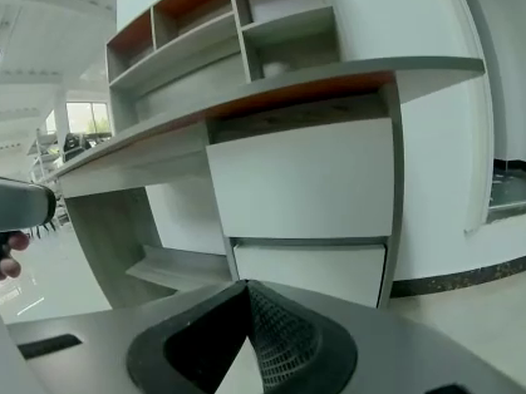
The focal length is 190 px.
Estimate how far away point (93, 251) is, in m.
0.567
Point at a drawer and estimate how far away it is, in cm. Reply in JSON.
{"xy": [320, 182], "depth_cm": 18.7}
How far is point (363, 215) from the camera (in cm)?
17.9
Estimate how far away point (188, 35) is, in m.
0.468
